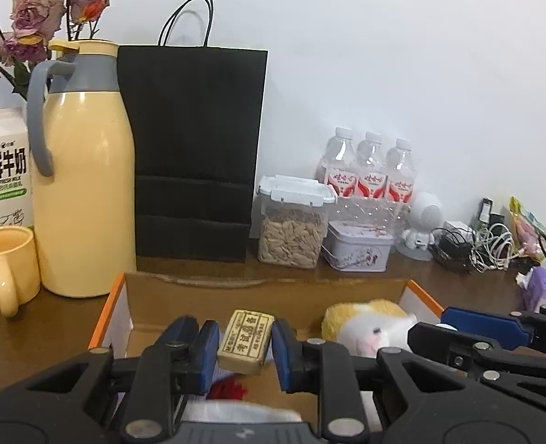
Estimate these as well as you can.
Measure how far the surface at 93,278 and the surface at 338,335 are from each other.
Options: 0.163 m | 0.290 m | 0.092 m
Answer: 0.290 m
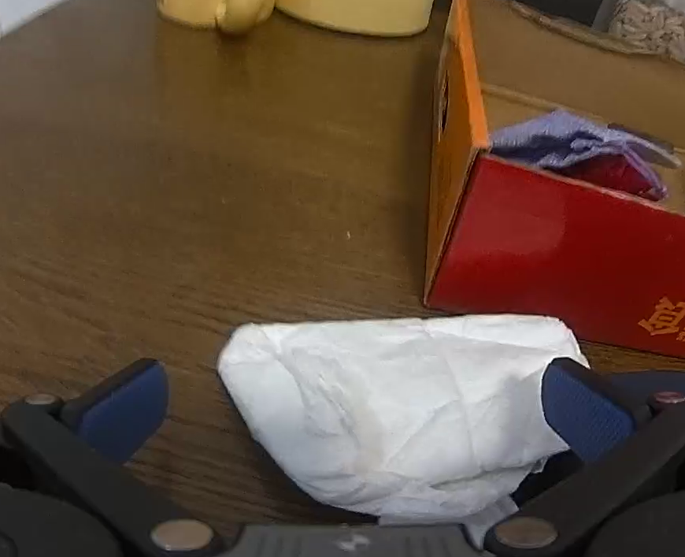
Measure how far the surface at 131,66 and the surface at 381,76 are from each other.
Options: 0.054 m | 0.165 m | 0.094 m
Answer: 0.165 m
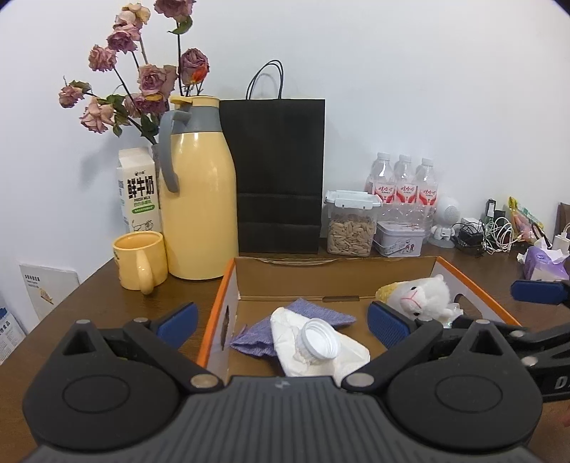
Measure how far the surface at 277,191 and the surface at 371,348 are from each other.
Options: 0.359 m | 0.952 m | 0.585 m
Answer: 0.359 m
